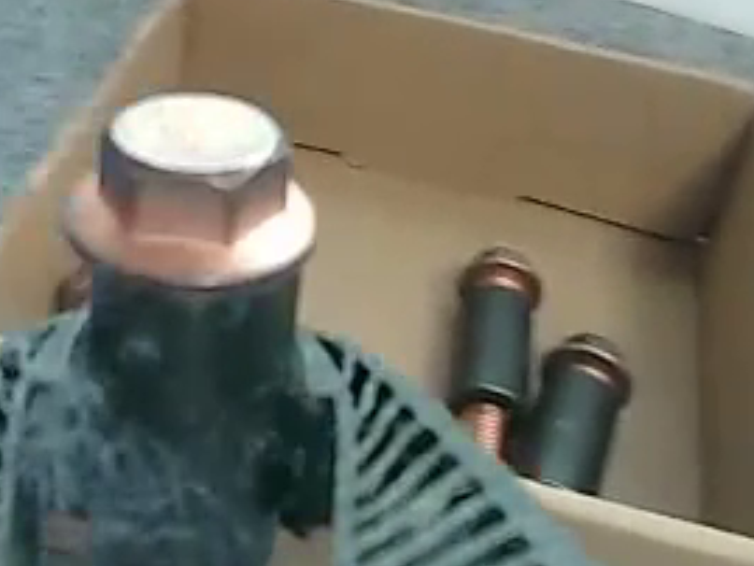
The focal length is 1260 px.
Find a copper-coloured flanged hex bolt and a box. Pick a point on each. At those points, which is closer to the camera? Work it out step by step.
Copper-coloured flanged hex bolt: at (497, 287), depth ≈ 29.9 cm
Box: at (455, 135), depth ≈ 34.6 cm
Comparison: 29.9 < 34.6
Closer to the camera: copper-coloured flanged hex bolt
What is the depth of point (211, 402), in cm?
10.2
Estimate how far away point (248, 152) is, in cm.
9.7
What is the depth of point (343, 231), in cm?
33.5
